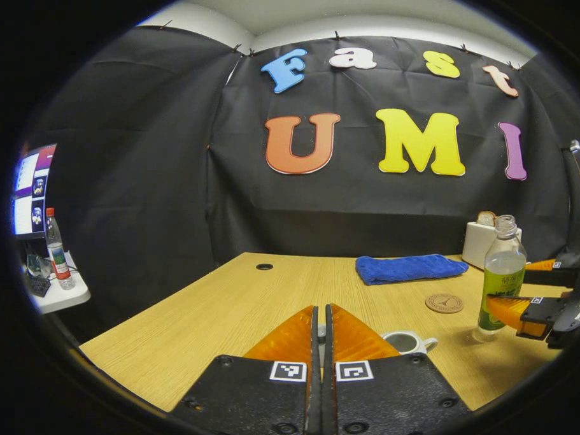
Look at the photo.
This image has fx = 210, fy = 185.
Input: Let me know whether the point at (444, 204) is farther from the camera than 32cm. Yes or no?
Output: Yes
Input: Give me the depth of the point at (157, 225).
Output: 65.2cm
Input: depth of the table seen at (218, 308)
Output: 35.0cm
Input: Depth check: which is nearer the camera, the coaster seen at (444, 302) or the blue cloth seen at (409, 268)?
Output: The coaster
Input: For the log: distance between the coaster seen at (444, 302) and the point at (204, 107)?
Output: 117.9cm
Input: Estimate the distance between the camera and the point at (319, 133).
Output: 72.8cm
Input: Report the depth value at the point at (204, 107).
Output: 77.5cm
Input: distance the blue cloth seen at (409, 268) and the table seen at (218, 308)
Output: 49.2cm
